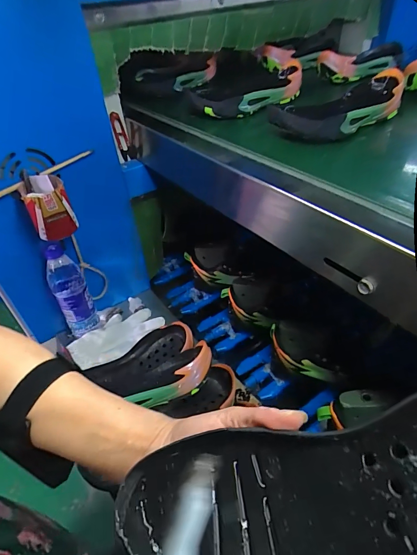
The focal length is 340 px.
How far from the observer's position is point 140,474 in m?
0.225

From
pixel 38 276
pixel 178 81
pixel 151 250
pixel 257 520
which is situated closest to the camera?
pixel 257 520

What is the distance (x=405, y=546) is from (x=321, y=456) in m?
0.052

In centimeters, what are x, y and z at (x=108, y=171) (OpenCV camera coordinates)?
(-19.1, -20.4, 65.3)

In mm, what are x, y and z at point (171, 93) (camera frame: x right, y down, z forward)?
(-79, -393, 724)

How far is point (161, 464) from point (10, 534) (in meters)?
0.210

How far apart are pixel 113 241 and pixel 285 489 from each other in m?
0.615

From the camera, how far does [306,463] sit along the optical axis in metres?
0.202

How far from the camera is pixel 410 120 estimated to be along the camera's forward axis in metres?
0.650

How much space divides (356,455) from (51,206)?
519 millimetres

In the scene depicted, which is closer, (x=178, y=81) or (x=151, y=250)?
(x=178, y=81)

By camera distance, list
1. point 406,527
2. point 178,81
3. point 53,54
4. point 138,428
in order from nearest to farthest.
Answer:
point 406,527 < point 138,428 < point 53,54 < point 178,81

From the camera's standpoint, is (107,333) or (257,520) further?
(107,333)

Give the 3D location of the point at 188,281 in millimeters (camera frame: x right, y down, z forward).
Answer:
(-52, 10, 887)

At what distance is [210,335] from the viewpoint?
742 millimetres

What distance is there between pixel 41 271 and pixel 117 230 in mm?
169

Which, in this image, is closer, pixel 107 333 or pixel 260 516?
pixel 260 516

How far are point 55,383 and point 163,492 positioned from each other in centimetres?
12.1

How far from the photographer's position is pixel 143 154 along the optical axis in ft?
2.180

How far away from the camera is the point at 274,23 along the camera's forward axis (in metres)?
0.712

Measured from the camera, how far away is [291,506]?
0.197 m

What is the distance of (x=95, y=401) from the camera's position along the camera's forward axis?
27.2 centimetres

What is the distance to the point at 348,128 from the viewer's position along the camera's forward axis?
0.492 meters
